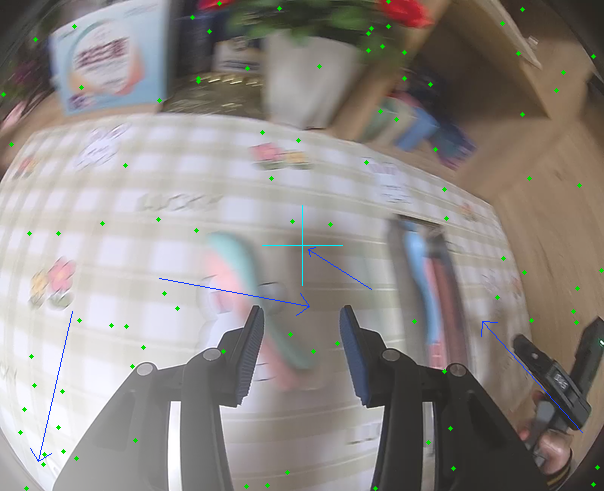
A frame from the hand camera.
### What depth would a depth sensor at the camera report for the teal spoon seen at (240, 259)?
21.7 centimetres, roughly.

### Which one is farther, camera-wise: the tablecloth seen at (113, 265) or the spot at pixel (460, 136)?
Farther: the spot at pixel (460, 136)

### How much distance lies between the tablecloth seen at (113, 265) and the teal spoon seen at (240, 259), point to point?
My estimate is 13.1 centimetres.

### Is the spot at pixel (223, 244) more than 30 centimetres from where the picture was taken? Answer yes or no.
No.

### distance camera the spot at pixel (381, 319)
The depth is 23.6 centimetres.

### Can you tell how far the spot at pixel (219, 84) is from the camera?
The camera is 39.1 centimetres from the spot at pixel (219, 84).

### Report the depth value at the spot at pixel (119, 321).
About 15.2 centimetres from the camera.

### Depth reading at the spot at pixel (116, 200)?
I'd say 19.6 centimetres.

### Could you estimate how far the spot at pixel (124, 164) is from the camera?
21.6 centimetres or so.

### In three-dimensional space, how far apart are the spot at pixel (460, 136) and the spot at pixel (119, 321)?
approx 76.6 centimetres

